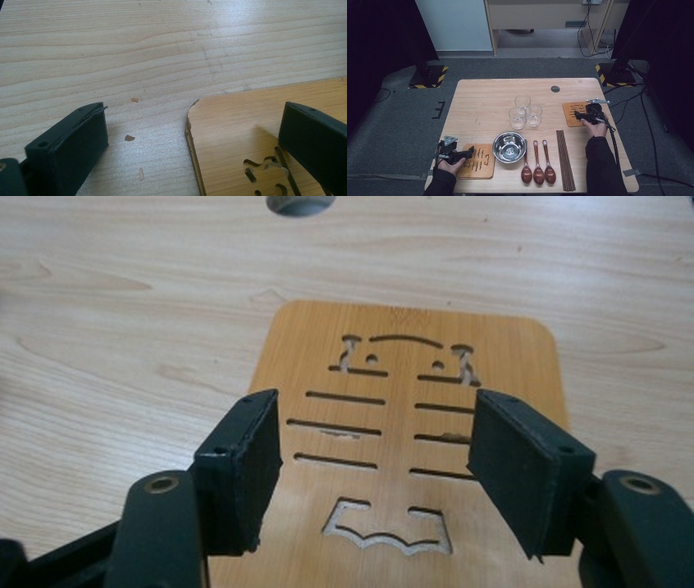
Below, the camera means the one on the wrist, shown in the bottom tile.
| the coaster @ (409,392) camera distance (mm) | 162 |
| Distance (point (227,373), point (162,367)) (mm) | 35 |
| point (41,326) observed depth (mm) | 199 |
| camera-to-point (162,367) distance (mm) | 180 |
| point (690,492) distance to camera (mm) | 135 |
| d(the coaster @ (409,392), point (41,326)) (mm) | 208 |
